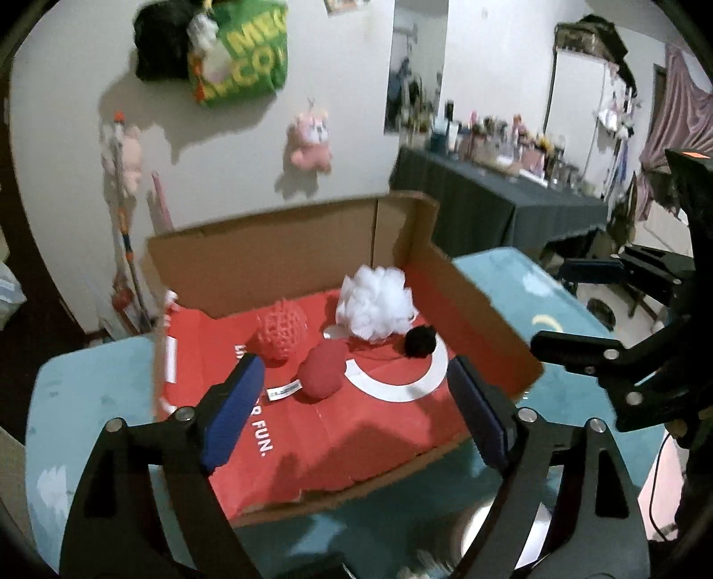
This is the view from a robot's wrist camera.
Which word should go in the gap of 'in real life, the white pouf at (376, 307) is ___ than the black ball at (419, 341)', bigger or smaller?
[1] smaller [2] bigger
2
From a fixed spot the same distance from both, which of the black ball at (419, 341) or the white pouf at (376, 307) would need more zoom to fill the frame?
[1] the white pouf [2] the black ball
2
